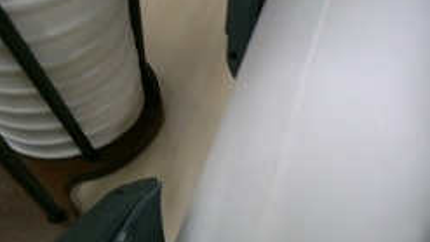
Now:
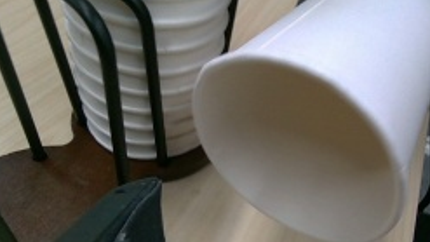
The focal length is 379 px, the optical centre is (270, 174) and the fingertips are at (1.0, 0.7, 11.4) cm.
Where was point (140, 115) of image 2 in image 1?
[38, 115]
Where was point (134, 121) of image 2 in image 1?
[34, 122]
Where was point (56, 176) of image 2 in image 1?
out of view
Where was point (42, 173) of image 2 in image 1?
out of view
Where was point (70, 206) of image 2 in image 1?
out of view
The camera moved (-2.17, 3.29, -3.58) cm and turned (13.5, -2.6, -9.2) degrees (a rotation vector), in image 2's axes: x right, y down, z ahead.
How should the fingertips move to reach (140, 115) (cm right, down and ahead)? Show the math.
In image 1: (38, 115)
Lens distortion: small
Without the rotation = (38, 115) rotated by (-13.5, 2.6, 9.2) degrees = (70, 171)
Disparity in x = 70 - 140 = -70 px
Pixels from centre = 70 - 270 = -200 px
Depth = (focal length × move right - pixels from centre × move ahead) / disparity = (379 × (-2.17) - (-200) × (-3.58)) / (-70) = (-822.43 - 716) / (-70) = -1538.43 / (-70) = 22.0 cm
Right of the camera = (x - centre x) × depth / focal length = (140 - 270) × 22.0 / 379 = -7.5 cm
Down from the camera = (y - centre y) × depth / focal length = (115 - 174) × 22.0 / 379 = -3.4 cm
Offset = (right, down, depth) - fingertips = (-7.5, -3.4, 22.0) - (1.0, 0.7, 11.4) = (-8.5, -4.1, 10.6) cm
Between the fingers? no
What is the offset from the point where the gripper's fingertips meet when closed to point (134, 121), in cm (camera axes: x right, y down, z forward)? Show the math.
In image 1: (34, 122)
Lens distortion: small
Without the rotation = (34, 122) rotated by (-13.5, 2.6, 9.2) degrees = (64, 177)
Disparity in x = 64 - 134 = -70 px
Pixels from centre = 64 - 270 = -206 px
Depth = (focal length × move right - pixels from centre × move ahead) / disparity = (379 × (-2.17) - (-206) × (-3.58)) / (-70) = (-822.43 - 737.48) / (-70) = -1559.91 / (-70) = 22.3 cm
Right of the camera = (x - centre x) × depth / focal length = (134 - 270) × 22.3 / 379 = -8.0 cm
Down from the camera = (y - centre y) × depth / focal length = (121 - 174) × 22.3 / 379 = -3.1 cm
Offset = (right, down, depth) - fingertips = (-8.0, -3.1, 22.3) - (1.0, 0.7, 11.4) = (-9.0, -3.8, 10.9) cm
Between the fingers? no
